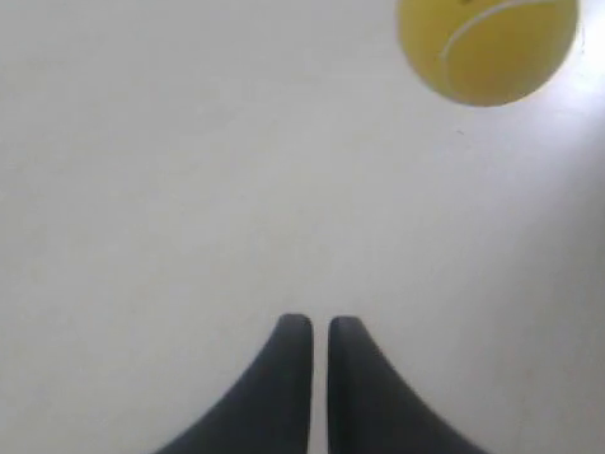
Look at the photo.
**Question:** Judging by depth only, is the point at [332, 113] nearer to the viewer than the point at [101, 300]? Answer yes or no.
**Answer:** No

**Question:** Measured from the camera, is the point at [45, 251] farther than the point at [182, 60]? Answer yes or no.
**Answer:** No

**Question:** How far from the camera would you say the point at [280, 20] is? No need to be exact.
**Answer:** 0.50 m

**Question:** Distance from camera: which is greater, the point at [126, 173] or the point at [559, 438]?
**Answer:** The point at [126, 173]

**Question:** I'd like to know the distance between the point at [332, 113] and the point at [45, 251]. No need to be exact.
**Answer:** 0.20 m

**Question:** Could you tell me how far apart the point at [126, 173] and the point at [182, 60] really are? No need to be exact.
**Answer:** 0.12 m

